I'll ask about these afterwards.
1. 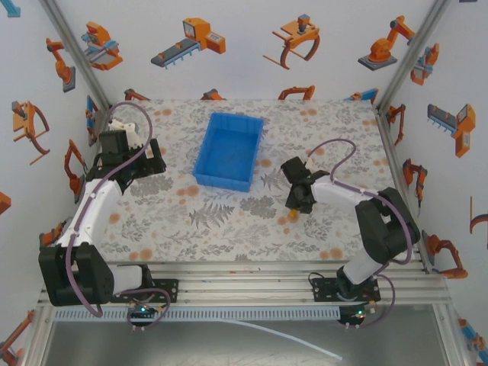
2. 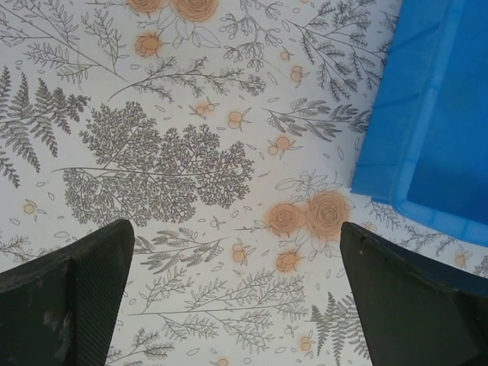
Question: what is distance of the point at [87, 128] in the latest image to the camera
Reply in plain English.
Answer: Around 268 millimeters.

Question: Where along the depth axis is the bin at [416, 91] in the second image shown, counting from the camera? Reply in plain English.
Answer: I'd say 255 millimeters.

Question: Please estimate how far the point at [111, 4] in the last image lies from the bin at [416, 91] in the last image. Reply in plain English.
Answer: That's roughly 248 millimeters.

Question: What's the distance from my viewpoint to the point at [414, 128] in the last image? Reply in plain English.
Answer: Estimated at 237 millimeters.

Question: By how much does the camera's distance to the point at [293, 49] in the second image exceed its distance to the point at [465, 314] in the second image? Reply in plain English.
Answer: The point at [293, 49] in the second image is farther by 226 millimeters.

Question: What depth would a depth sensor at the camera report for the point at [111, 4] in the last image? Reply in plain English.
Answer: 267 millimeters from the camera.

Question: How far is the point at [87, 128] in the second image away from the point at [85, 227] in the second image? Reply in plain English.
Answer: Just about 81 millimeters.

